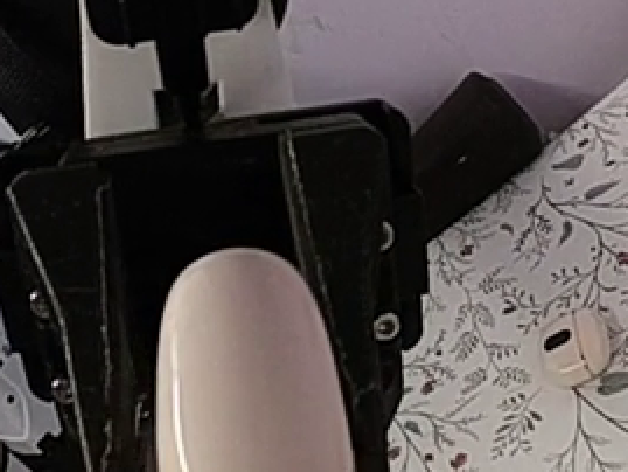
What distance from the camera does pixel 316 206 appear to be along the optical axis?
148mm

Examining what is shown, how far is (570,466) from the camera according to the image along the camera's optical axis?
42.7 centimetres

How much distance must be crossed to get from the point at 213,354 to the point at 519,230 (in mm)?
574

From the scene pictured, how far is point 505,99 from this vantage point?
669 mm

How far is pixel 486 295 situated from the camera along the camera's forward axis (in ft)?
1.961

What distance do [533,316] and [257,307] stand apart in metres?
0.484

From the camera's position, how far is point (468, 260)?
0.649 meters

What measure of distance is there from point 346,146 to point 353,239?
27mm

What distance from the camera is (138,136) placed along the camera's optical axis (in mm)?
177

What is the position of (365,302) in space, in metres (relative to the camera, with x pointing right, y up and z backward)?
(0.008, -0.011, -0.131)

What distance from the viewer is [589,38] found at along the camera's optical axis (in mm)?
744

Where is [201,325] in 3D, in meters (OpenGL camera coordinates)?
(-0.013, -0.011, -0.092)

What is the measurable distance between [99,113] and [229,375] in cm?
11.4

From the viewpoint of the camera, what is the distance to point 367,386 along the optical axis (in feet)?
0.395

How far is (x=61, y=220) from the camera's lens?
14.6 centimetres

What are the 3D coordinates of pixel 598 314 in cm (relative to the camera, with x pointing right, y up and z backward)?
(17.7, -5.2, -47.6)

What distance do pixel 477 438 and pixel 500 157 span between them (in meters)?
0.278
